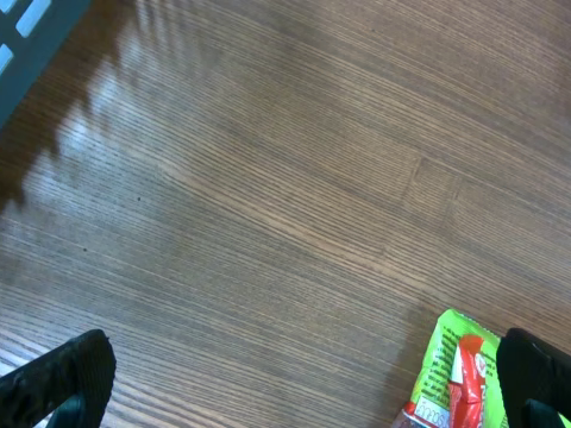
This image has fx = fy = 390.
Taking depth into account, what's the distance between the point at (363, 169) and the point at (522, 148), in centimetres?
13.6

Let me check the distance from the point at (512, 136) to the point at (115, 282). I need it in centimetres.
31.0

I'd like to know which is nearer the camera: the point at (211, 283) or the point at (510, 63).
point at (211, 283)

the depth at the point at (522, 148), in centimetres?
29.7

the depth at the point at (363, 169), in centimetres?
27.8

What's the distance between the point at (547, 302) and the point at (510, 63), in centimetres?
19.4

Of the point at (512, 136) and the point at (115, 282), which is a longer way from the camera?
point at (512, 136)

